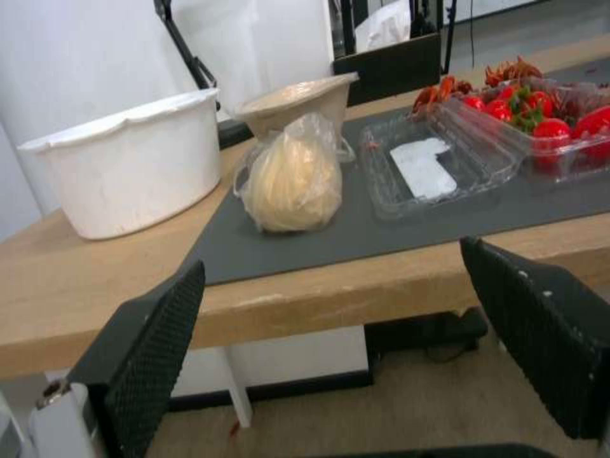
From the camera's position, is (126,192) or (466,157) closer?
(466,157)

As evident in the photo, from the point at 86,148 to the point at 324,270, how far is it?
260mm

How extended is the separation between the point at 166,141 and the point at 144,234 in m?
0.082

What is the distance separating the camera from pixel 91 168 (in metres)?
0.312

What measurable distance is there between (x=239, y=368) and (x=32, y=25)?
92.0cm

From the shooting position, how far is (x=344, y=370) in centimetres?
106.5

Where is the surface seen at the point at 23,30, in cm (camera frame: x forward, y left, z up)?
(76.2, 69.8, 37.6)

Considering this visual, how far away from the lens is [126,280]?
270 mm

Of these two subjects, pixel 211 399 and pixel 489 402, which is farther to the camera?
pixel 211 399

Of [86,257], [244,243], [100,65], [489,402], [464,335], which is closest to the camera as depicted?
[244,243]

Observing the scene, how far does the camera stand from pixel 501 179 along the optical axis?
21.9 centimetres

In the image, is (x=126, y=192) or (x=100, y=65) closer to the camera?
(x=126, y=192)

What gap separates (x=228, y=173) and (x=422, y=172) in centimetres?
29.0

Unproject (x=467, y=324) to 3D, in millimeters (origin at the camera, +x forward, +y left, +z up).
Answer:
(1152, -613, -258)

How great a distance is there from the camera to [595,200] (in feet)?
0.648

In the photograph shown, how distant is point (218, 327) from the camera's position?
0.208m

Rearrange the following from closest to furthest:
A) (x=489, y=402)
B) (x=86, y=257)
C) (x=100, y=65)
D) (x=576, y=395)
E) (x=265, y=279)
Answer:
(x=576, y=395) → (x=265, y=279) → (x=86, y=257) → (x=100, y=65) → (x=489, y=402)

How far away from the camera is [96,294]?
10.33 inches

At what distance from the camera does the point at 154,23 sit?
0.747 meters

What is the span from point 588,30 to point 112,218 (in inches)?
133.25

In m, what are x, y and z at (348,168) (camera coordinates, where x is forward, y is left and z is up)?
(0.352, -0.050, 0.054)

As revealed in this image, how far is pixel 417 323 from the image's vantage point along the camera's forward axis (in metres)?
1.212

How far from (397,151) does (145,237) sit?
28.8 cm
